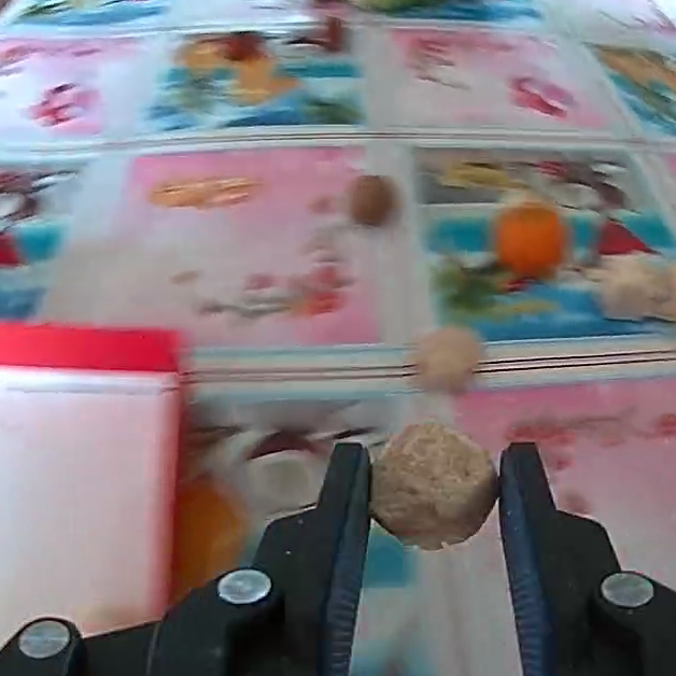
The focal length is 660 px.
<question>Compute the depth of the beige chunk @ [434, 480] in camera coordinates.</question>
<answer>roughly 11 cm</answer>
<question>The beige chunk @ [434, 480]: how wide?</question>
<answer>roughly 2 cm</answer>
